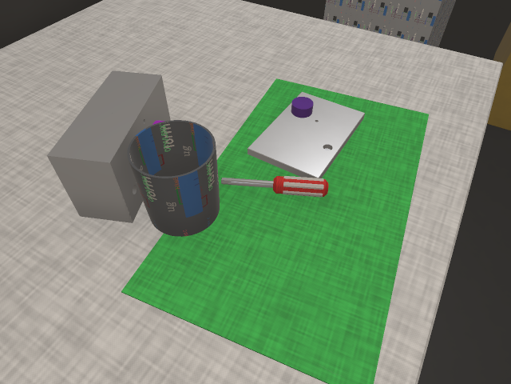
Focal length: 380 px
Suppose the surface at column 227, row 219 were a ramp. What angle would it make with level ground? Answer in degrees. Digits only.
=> 0
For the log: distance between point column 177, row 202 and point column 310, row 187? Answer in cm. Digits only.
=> 12.9
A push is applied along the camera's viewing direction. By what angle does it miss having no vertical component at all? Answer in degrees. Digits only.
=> 48
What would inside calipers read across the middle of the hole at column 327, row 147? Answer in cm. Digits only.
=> 1.0
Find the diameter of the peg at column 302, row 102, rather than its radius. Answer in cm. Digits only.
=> 2.5
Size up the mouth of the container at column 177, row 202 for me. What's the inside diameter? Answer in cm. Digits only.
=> 6.8
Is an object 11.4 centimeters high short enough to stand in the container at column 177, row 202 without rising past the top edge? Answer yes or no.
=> No.
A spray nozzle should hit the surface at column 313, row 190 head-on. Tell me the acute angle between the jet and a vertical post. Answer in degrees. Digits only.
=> 65
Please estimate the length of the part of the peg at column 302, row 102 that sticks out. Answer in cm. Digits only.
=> 1.2
